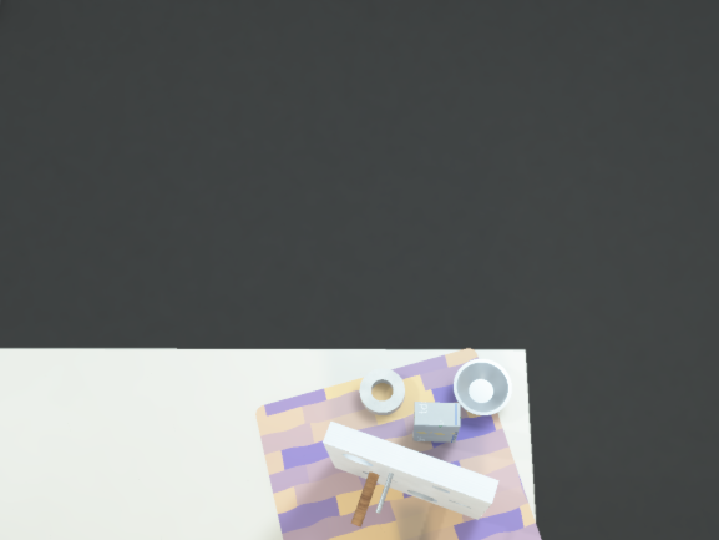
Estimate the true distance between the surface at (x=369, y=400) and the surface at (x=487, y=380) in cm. 17.4
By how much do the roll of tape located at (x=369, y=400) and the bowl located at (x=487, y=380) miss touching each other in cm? 6.9
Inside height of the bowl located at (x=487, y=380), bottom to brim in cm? 2.2
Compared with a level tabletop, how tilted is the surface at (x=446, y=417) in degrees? 0
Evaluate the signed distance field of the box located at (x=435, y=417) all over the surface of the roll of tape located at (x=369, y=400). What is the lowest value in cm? 2.6
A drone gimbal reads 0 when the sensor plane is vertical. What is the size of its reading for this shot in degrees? 66
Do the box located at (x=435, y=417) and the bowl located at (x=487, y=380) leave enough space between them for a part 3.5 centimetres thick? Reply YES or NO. NO
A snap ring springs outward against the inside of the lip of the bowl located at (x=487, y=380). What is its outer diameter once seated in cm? 7.3
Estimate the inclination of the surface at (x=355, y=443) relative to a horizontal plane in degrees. 0
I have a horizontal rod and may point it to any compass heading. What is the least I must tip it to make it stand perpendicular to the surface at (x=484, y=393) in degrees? 89
